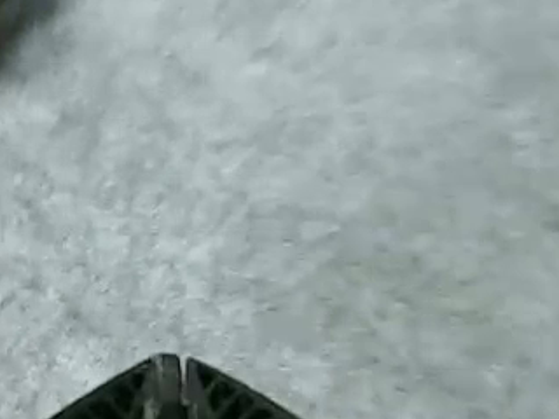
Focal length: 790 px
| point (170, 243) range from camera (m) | 0.168 |
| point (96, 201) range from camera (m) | 0.163 |
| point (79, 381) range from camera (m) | 0.167 |
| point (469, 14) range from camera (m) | 0.178 |
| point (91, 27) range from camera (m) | 0.159 |
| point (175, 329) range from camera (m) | 0.171 |
